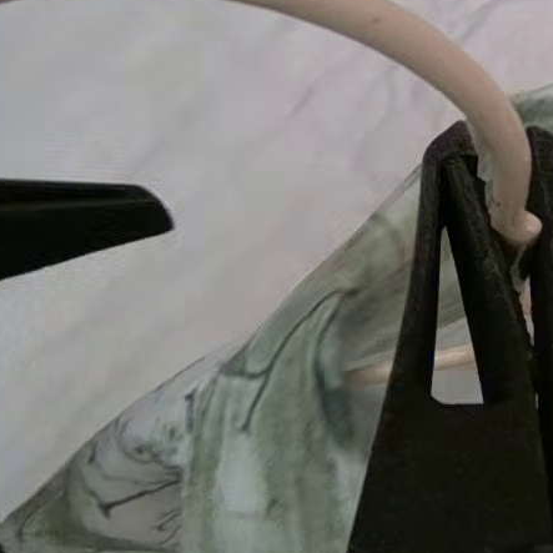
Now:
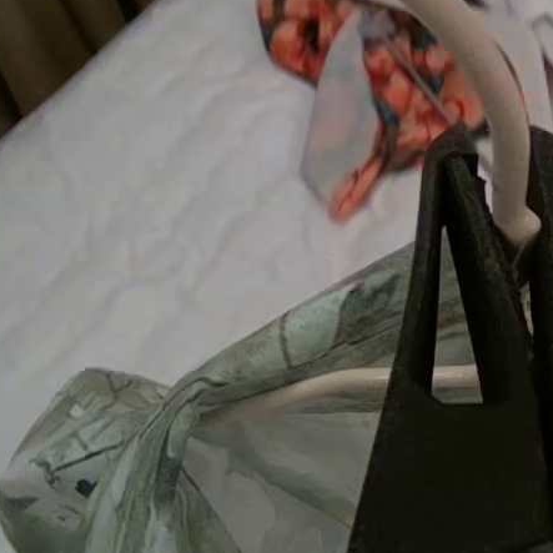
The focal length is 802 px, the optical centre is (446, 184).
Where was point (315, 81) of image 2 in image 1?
out of view
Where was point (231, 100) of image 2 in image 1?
out of view
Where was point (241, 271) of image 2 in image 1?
out of view
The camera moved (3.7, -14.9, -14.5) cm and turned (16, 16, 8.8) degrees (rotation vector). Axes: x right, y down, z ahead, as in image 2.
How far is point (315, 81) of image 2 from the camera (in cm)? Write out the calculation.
In image 1: out of view, so can't triangulate
Depth by eye: about 97.5 cm
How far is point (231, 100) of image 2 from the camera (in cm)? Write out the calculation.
In image 1: out of view, so can't triangulate
Depth by eye: about 96.5 cm
